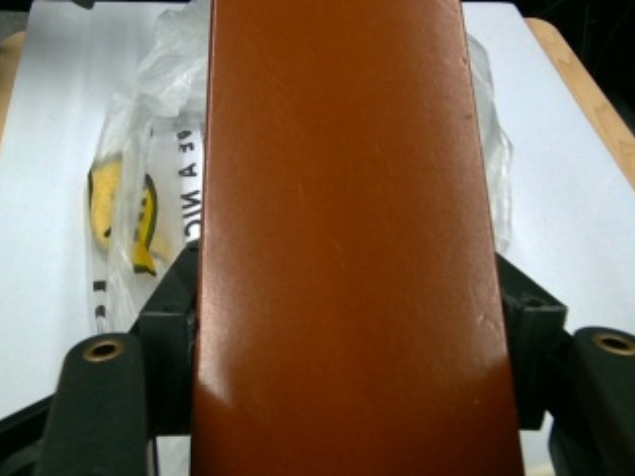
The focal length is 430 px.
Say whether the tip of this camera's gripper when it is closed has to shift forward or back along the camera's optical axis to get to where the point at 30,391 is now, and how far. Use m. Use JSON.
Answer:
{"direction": "forward", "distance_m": 0.122}

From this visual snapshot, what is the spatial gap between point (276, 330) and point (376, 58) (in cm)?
5.4

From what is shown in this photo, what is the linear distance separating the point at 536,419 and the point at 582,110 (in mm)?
462

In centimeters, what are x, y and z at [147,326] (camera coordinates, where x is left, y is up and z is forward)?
(2.8, -1.5, 7.0)

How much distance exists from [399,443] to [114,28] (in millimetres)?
443

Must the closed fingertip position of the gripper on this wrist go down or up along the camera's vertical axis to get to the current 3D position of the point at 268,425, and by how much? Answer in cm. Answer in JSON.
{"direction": "down", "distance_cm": 2.2}

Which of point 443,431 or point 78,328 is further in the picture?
point 78,328

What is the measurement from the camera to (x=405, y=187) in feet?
0.252

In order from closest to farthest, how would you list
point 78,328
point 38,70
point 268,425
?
point 268,425, point 78,328, point 38,70

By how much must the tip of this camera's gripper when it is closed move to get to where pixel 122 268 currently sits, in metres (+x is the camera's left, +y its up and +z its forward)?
(0.118, -0.011, 0.135)

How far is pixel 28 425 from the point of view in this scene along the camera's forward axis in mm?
62

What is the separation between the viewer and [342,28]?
0.084 meters

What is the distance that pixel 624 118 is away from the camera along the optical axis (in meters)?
1.470

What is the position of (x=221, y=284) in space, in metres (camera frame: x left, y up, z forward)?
(0.016, -0.008, 0.070)

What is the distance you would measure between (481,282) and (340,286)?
0.078 feet

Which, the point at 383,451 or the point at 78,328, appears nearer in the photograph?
the point at 383,451

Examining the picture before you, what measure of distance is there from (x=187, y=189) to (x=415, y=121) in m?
0.258

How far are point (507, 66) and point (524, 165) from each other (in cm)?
12.8

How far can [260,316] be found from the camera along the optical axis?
70mm

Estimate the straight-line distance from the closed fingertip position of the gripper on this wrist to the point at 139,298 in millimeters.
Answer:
172

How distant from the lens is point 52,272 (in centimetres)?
27.0

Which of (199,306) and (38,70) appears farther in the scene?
(38,70)

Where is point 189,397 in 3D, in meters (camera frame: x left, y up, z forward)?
(0.022, -0.027, 0.072)

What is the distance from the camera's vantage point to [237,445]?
2.55 inches

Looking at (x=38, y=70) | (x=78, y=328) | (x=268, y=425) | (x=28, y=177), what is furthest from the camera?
(x=38, y=70)

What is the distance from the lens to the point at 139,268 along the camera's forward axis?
0.255m

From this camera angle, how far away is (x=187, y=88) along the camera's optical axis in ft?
1.027
